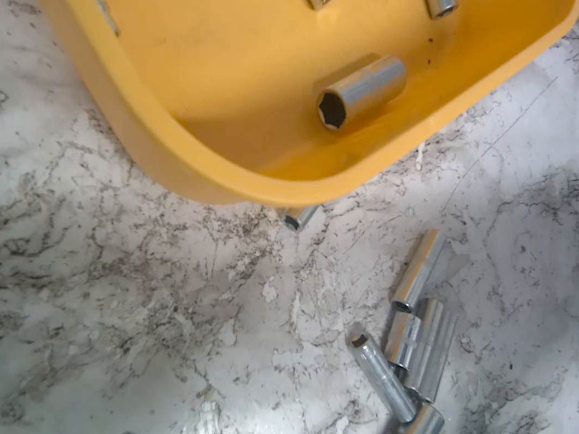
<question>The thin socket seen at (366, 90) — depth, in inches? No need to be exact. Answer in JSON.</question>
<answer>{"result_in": 6}</answer>
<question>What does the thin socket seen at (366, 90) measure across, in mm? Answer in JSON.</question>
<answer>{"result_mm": 17}</answer>
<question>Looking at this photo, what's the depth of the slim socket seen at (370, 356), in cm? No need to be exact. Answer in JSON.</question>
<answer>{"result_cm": 17}</answer>
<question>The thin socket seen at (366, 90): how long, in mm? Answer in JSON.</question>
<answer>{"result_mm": 47}</answer>
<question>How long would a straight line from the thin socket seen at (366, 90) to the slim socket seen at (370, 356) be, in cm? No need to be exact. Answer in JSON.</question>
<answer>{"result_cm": 11}</answer>
